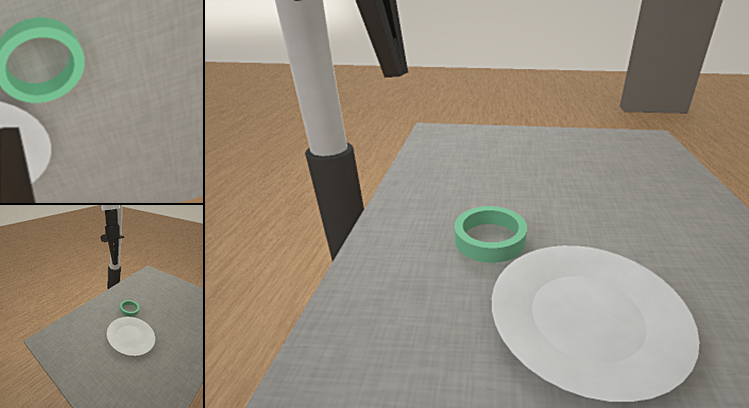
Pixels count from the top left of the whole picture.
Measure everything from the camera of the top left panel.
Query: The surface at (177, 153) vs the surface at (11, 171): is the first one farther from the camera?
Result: yes
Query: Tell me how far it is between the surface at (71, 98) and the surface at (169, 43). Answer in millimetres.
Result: roughly 132 millimetres
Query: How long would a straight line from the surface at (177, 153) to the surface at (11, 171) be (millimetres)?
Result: roughly 470 millimetres
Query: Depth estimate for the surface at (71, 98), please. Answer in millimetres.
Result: roughly 394 millimetres
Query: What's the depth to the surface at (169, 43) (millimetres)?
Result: roughly 383 millimetres
